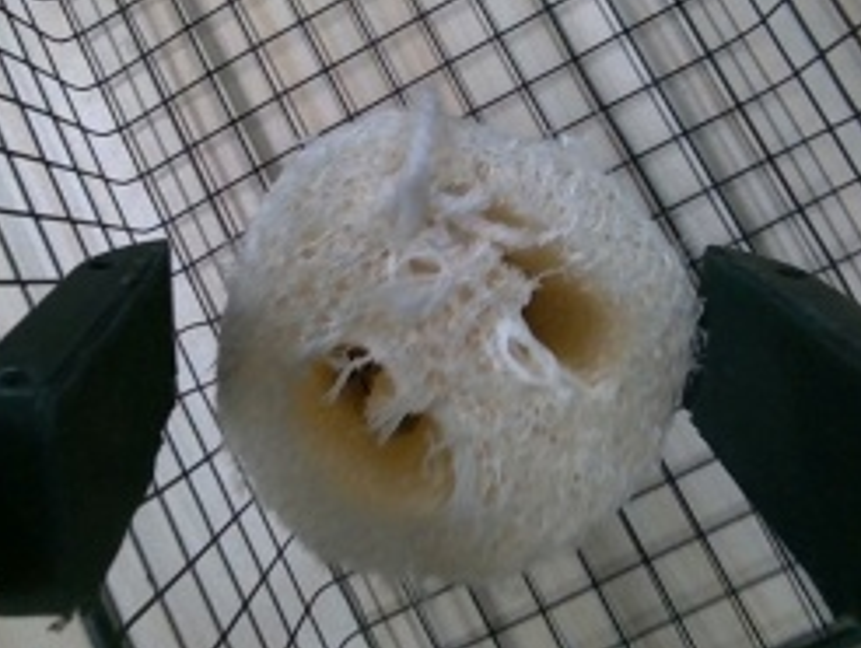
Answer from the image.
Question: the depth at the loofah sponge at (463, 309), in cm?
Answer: 7.8

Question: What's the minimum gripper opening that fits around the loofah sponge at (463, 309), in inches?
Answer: 1.9

